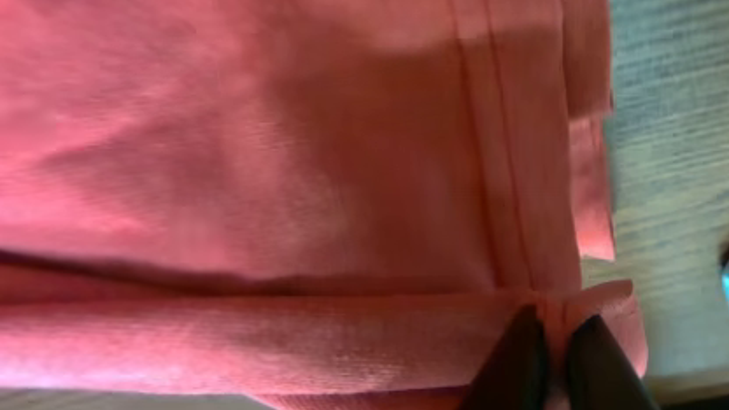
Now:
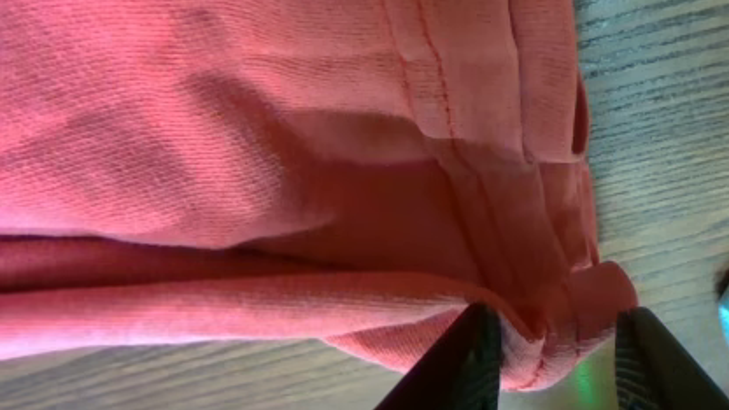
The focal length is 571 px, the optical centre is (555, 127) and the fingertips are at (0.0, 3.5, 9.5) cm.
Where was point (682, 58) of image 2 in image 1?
[684, 38]
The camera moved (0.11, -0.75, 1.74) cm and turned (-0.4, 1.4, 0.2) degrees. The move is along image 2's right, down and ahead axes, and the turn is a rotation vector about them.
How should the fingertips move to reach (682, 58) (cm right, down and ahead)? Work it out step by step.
In image 1: (684, 38)
Lens distortion: small
With the camera's turn undone = (684, 38) rotated by (0.4, -1.4, -0.2) degrees = (669, 34)
Disparity in y = 34 - 58 = -24 px
Pixels from centre = 34 - 127 = -93 px
Depth = (focal length · move down - pixels from centre · move ahead) / disparity = (571 · (-0.75) - (-93) · 1.74) / (-24) = (-428.25 - (-161.82)) / (-24) = -266.43 / (-24) = 11.1 cm
Right of the camera = (x - centre x) · depth / focal length = (682 - 555) · 11.1 / 571 = 2.5 cm
Down from the camera = (y - centre y) · depth / focal length = (58 - 127) · 11.1 / 571 = -1.3 cm
From the fingertips = (right, down, depth) - fingertips = (2.5, -1.3, 11.1) - (0.0, 3.5, 9.5) = (2.5, -4.8, 1.6) cm
Would closing now pinch that exact spot? no
